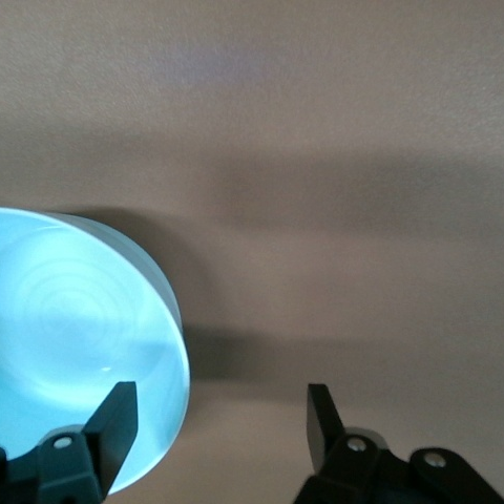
**Question:** What's the along-axis gap between the gripper tips and the blue bowl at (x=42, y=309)? I need it in m. Number only.
**Answer:** 0.015

**Question:** up/down in my cam frame to face the blue bowl
**Answer:** up

**Question:** Is the blue bowl to your left, gripper-wise? (Y/N)
**Answer:** Y.

